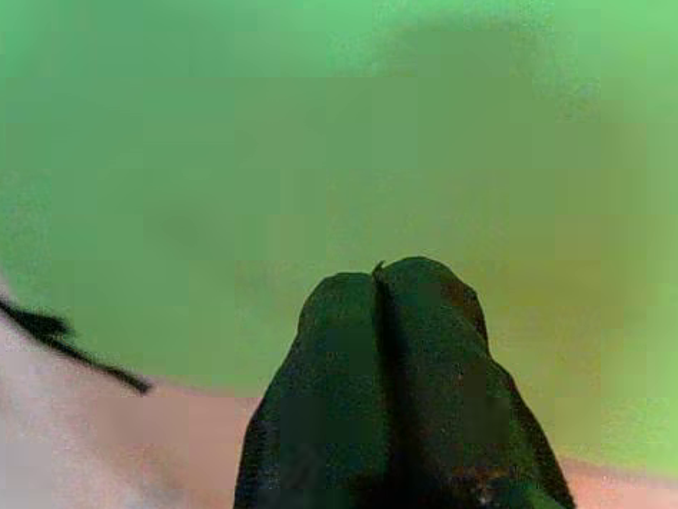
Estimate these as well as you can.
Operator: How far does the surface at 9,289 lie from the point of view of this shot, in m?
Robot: 0.289 m
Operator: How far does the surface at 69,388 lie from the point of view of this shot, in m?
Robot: 0.343 m
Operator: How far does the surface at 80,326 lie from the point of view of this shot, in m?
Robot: 0.293 m
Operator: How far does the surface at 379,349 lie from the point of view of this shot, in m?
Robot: 0.071 m
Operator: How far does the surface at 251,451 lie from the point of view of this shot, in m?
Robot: 0.064 m
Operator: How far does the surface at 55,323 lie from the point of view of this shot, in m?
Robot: 0.298 m
